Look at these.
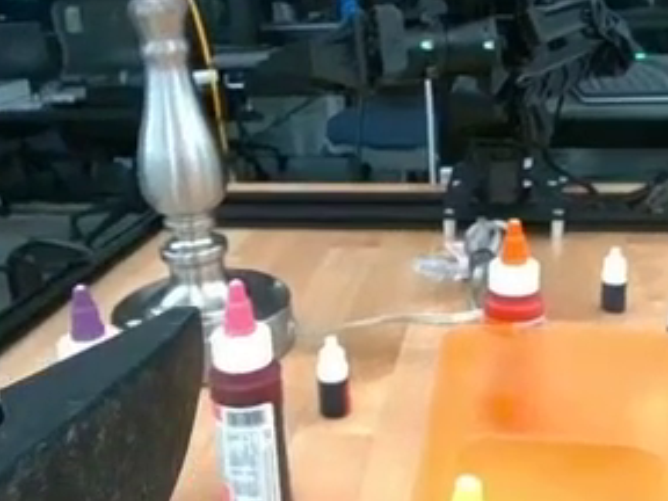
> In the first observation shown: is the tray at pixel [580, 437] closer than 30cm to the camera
no
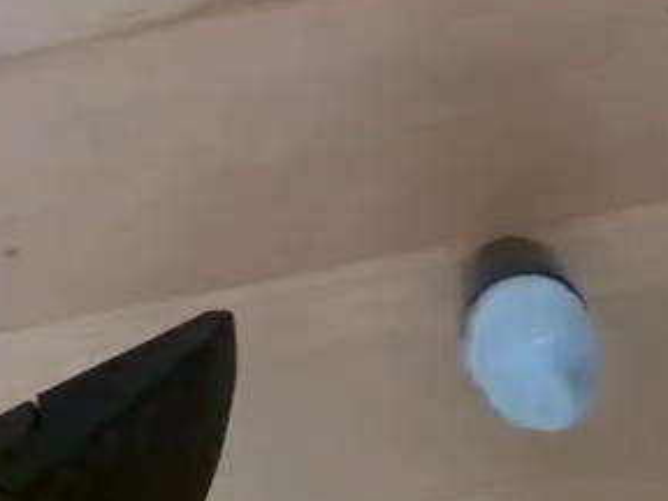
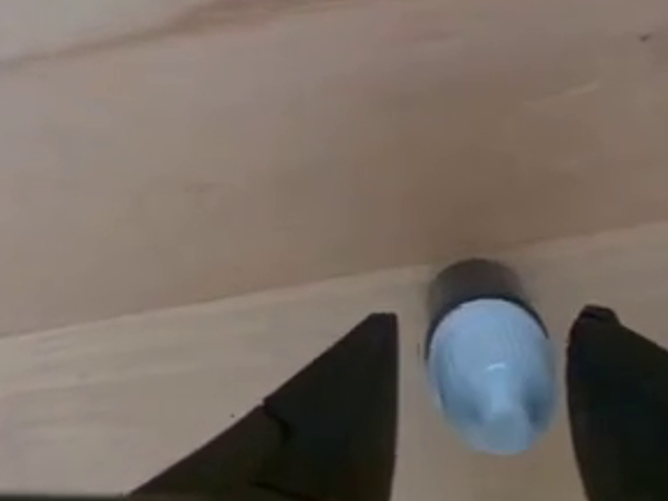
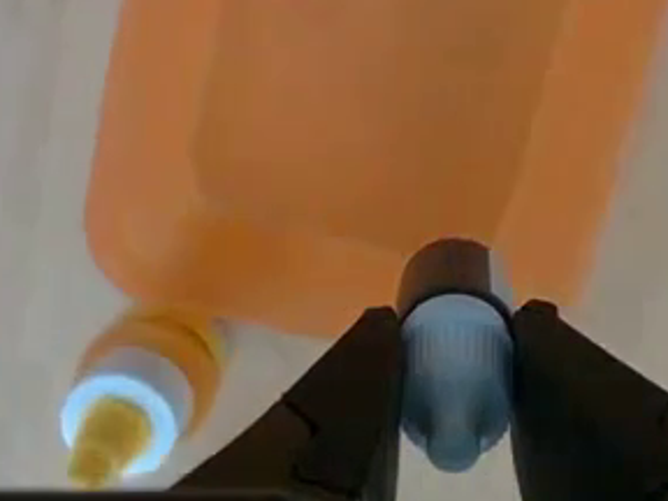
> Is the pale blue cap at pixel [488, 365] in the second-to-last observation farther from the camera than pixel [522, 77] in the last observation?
no
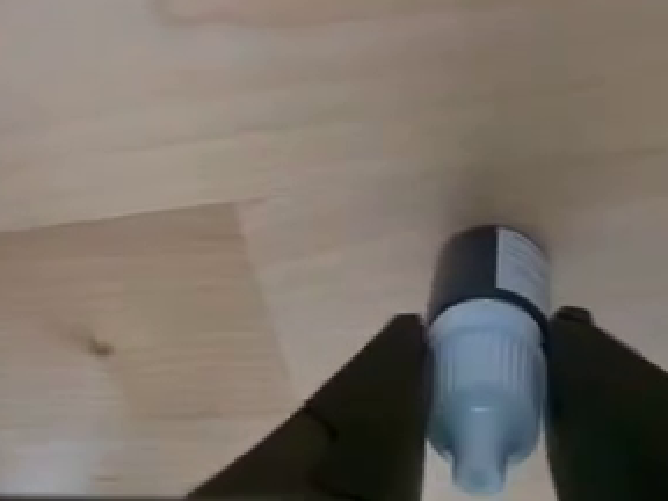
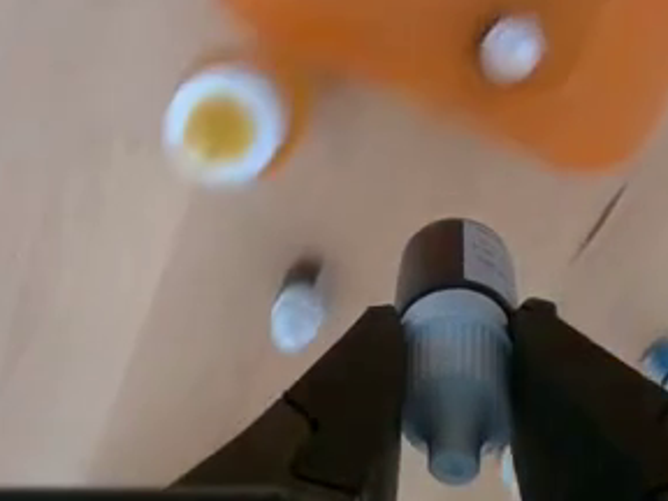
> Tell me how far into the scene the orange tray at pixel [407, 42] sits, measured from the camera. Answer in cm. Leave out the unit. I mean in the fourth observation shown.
23
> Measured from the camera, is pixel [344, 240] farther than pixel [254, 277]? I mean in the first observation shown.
yes
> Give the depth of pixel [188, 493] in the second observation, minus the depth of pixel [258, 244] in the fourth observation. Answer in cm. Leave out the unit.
-17
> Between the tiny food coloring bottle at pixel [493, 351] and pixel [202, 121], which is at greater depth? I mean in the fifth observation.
pixel [202, 121]
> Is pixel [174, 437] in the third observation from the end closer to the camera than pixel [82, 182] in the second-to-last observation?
no
